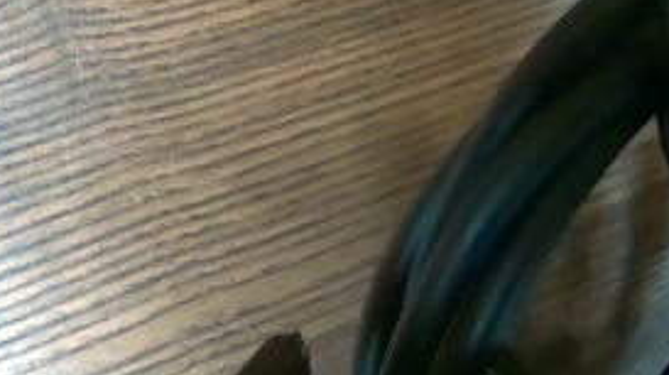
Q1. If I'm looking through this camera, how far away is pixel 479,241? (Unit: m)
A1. 0.096 m.

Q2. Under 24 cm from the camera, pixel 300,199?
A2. Yes.

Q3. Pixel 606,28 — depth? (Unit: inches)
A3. 3.7 in.

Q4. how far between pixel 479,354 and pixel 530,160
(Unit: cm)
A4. 2.5 cm.

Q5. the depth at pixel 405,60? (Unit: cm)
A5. 14.6 cm.

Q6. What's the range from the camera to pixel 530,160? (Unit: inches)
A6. 3.7 in.

